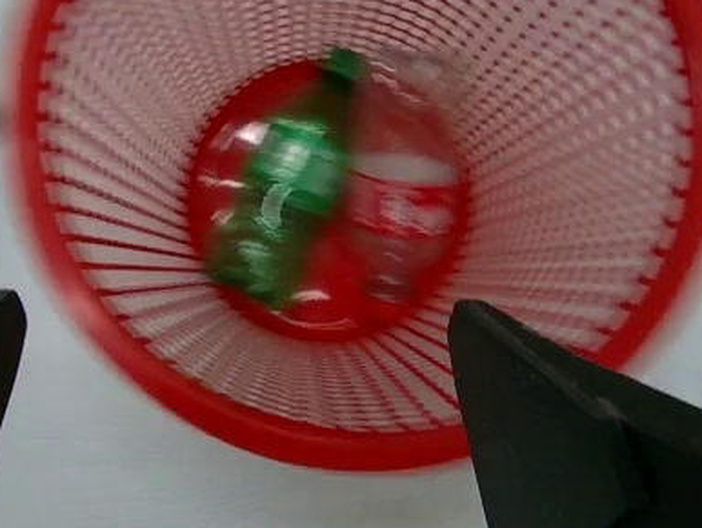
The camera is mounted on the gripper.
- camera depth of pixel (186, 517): 43.7 cm
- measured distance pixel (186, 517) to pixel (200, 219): 18.5 cm
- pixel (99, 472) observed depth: 43.4 cm
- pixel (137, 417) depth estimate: 43.9 cm
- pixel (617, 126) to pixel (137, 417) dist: 31.7 cm
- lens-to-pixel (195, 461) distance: 44.1 cm
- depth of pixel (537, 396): 10.8 cm
